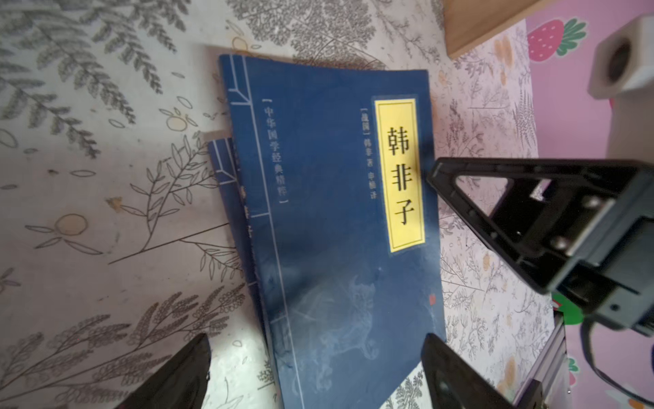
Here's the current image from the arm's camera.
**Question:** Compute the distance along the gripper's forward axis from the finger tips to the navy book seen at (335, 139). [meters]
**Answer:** Around 0.07 m

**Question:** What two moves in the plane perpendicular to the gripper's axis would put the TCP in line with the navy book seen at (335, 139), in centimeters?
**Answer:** Right: 1 cm, up: 7 cm

